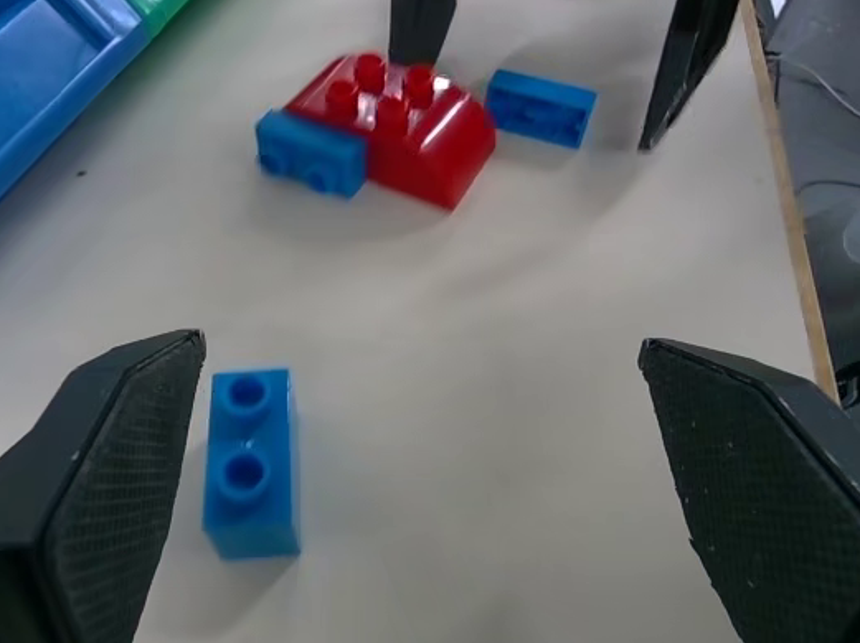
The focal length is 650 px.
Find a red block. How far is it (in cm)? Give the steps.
Location: (428, 131)
Edges: (368, 160), (433, 73)
Span in pixels = √((433 - 368)² + (160 - 73)²) = 109 px
Physical span ≈ 3.1 cm
Depth = focal length × physical span / span in pixels = 650 × 3.1 / 109 = 18.5 cm
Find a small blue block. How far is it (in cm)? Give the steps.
Location: (537, 107)
Edges: (488, 96), (589, 121)
Span in pixels = √((589 - 488)² + (121 - 96)²) = 104 px
Physical span ≈ 3.2 cm
Depth = focal length × physical span / span in pixels = 650 × 3.2 / 104 = 20.0 cm
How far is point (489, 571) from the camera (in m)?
0.121
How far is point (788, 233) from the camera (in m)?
0.174
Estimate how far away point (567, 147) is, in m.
0.202
